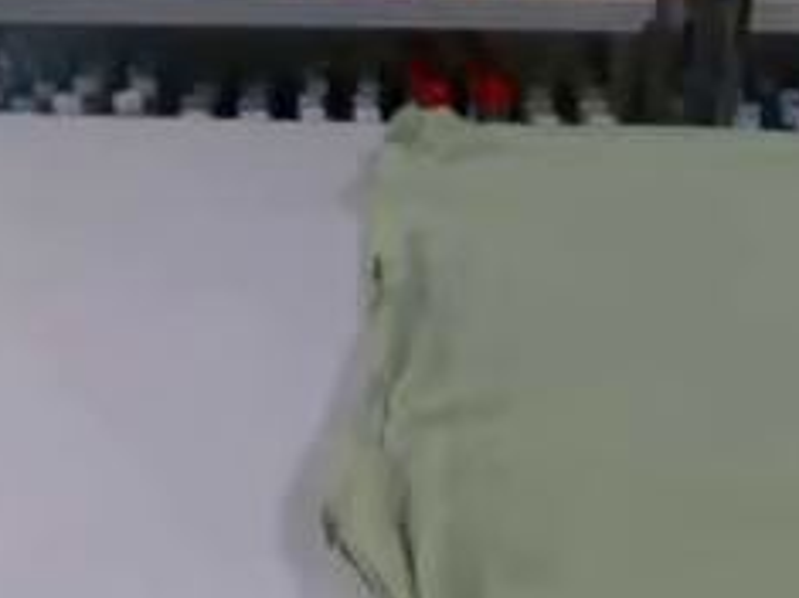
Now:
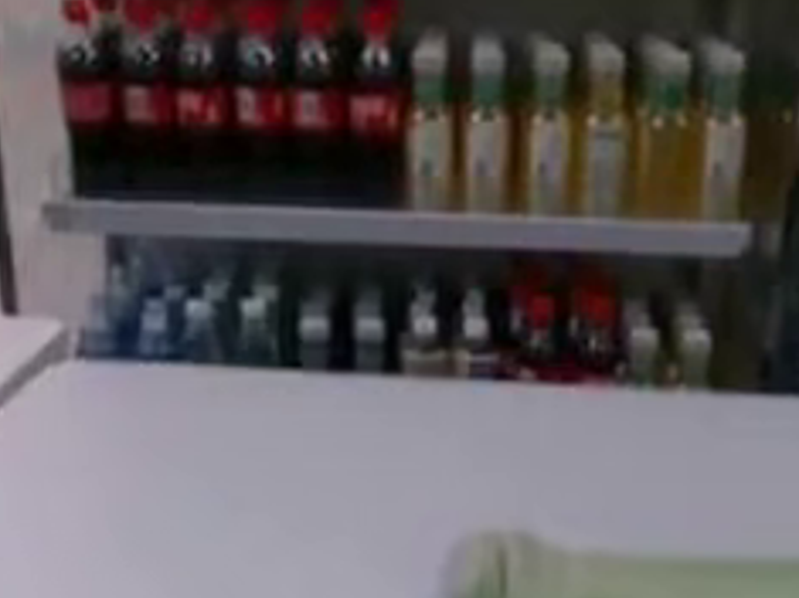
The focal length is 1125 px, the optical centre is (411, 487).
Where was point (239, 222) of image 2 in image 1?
[104, 4]
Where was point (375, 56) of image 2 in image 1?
out of view
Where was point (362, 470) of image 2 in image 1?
[156, 206]
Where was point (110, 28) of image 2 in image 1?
out of view
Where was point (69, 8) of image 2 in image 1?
out of view
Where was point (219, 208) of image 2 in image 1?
out of view
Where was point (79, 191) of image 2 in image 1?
out of view
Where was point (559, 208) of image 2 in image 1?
out of view
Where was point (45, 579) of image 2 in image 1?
out of view
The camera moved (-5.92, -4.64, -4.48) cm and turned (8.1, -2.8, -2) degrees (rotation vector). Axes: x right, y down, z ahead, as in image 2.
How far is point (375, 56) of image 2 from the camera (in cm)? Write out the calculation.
Match in image 1: out of view, so can't triangulate
Depth ≈ 137.9 cm
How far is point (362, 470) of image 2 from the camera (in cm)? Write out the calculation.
Match in image 1: (156, 206)
Lens distortion: small
Corrected for the turn = (156, 206) rotated by (-8.1, 2.8, 2) degrees = (226, 365)
Parallax in x = 226 − 362 = -136 px
Pixels from centre = 226 − 411 = -185 px
Depth = (focal length × move right − pixels from centre × move ahead) ÷ parallax = (1125 × (-5.92) − (-185) × (-4.48)) ÷ (-136) = (-6660 − 828.8) ÷ (-136) = -7488.8 ÷ (-136) = 55.1 cm
